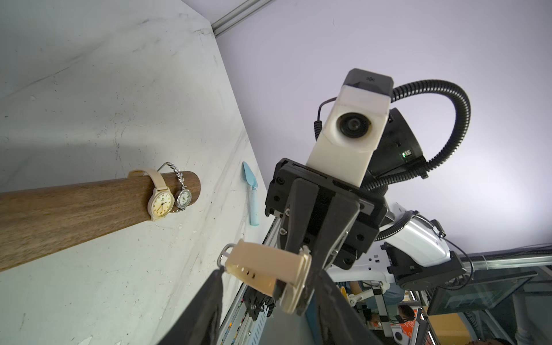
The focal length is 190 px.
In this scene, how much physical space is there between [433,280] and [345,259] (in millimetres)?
331

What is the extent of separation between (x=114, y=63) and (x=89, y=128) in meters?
0.13

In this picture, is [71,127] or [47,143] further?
[71,127]

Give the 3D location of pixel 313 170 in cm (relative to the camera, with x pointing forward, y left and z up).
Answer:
(18.2, -3.9, 0.0)

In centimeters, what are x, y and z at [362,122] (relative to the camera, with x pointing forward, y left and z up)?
(12.3, -5.8, 2.8)

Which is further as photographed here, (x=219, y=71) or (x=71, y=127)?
(x=219, y=71)

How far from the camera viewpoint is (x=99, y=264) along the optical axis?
23.9cm

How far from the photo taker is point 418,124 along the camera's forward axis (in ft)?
2.06

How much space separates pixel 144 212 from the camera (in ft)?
0.74

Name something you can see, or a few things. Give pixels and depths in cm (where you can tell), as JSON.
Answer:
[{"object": "silver bracelet watch", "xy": [183, 198]}, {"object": "beige-strap watch", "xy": [266, 265], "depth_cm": 10.4}, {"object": "cream-dial watch", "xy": [160, 205], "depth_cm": 23.6}, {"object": "stand", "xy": [74, 209], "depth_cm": 16.5}]

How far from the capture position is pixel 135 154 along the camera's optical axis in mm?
315

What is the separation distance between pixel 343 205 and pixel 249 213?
48.2 centimetres

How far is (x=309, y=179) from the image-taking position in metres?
0.17

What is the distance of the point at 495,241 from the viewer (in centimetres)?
64.7

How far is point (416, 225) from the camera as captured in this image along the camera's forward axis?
33.1 centimetres

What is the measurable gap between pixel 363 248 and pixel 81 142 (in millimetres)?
354

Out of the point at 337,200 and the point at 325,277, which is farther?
the point at 337,200

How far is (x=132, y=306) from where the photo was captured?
10.22 inches
